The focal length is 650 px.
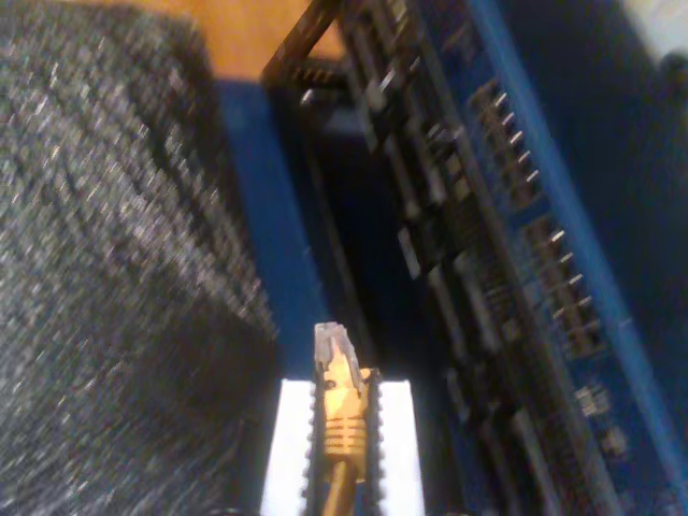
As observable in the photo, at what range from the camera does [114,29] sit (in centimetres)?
53.2

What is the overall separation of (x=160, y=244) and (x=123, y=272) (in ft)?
0.121

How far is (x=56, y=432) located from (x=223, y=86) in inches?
14.26

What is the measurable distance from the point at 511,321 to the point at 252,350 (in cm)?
19.9

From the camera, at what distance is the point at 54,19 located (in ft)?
1.656

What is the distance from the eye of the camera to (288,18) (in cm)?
63.2

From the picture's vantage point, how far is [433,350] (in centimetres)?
49.9

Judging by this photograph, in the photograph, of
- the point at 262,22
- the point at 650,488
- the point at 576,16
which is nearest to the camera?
the point at 650,488

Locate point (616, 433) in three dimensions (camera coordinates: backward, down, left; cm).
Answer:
(-38.8, 10.5, -15.6)

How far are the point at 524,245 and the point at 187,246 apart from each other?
251mm

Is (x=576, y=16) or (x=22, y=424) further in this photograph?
(x=576, y=16)

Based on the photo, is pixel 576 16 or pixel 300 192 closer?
pixel 576 16

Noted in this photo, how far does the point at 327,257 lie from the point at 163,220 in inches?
6.42

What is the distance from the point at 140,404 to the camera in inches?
17.45

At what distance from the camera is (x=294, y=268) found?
60.6cm

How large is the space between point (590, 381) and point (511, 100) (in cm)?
18.1

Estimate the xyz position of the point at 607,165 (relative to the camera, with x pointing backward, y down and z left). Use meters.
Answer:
(-0.458, -0.063, -0.178)

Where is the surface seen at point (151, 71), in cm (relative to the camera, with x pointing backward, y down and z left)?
(-53.8, -15.0, 16.4)

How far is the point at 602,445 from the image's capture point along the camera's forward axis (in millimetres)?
395

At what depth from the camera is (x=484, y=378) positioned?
451 millimetres

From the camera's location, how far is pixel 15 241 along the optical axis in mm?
435

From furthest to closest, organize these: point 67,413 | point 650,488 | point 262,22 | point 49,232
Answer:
point 262,22 > point 49,232 > point 67,413 > point 650,488

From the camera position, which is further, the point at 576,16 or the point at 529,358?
the point at 576,16
